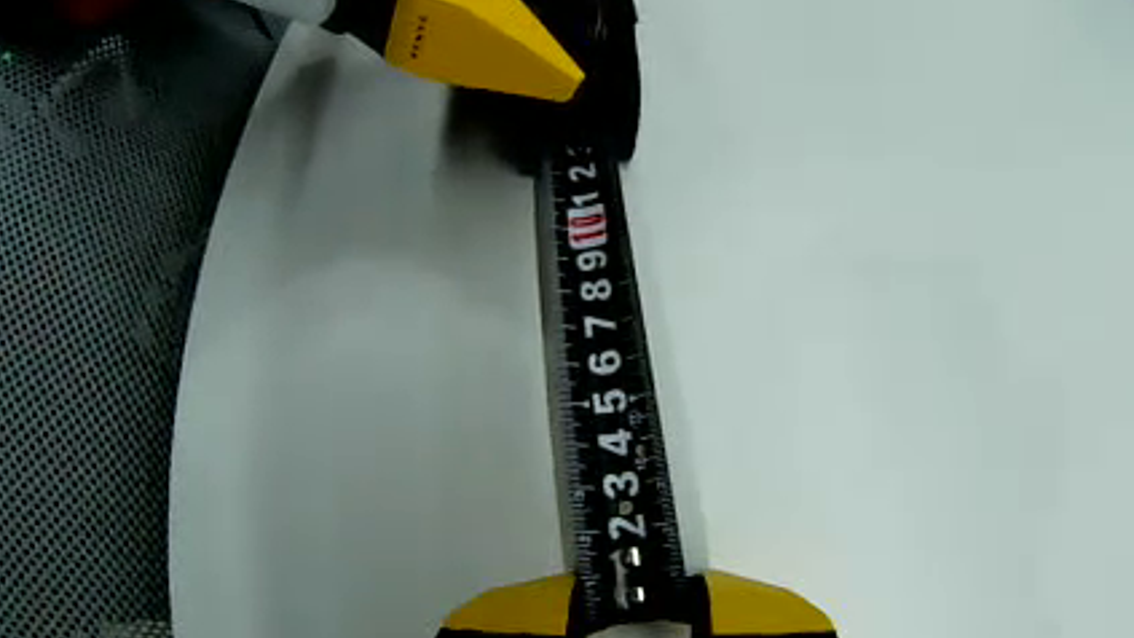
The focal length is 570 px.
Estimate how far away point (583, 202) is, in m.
0.148
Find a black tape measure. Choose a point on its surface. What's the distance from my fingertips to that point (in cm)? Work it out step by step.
Where the fingertips would meet: pixel (655, 552), depth ≈ 12.5 cm
Black tape measure: pixel (612, 462), depth ≈ 11.5 cm
Forward = object depth − fingertip depth = 11.5 − 12.5 = -1.0 cm
Right of the fingertips ≈ -0.9 cm
Down from the fingertips ≈ -2.6 cm
Straight-line distance = √(forward² + right² + down²) = √((-1.0)² + (-0.9)² + (-2.6)²) = 2.9 cm
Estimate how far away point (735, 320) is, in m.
0.150
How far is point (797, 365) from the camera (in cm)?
14.3
